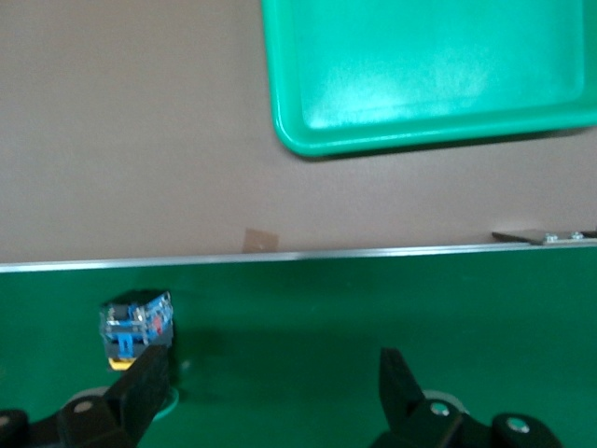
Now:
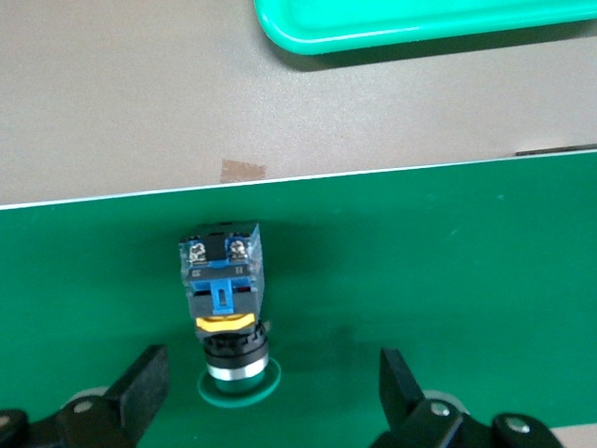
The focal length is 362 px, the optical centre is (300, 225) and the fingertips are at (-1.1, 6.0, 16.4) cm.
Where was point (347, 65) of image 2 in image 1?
[349, 158]
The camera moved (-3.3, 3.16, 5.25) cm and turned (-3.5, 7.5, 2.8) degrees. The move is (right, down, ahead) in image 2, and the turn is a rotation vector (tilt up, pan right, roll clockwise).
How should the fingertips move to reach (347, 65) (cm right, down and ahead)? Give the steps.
In image 1: (349, 158)
Lens distortion: small
With the camera's turn undone = (349, 158) rotated by (3.5, -7.5, -2.8) degrees = (298, 134)
Shift in y = 134 - 65 = 69 px
Pixels from centre = 134 - 225 = -91 px
Depth = (focal length * move down - pixels from centre * move ahead) / shift = (362 * 3.16 - (-91) * 5.25) / 69 = (1143.92 - (-477.75)) / 69 = 1621.67 / 69 = 23.5 cm
Right of the camera = (x - centre x) * depth / focal length = (347 - 300) * 23.5 / 362 = 3.1 cm
Down from the camera = (y - centre y) * depth / focal length = (65 - 225) * 23.5 / 362 = -10.4 cm
From the fingertips = (right, down, depth) - fingertips = (3.1, -10.4, 23.5) - (-1.1, 6.0, 16.4) = (4.2, -16.4, 7.1) cm
Between the fingers? no
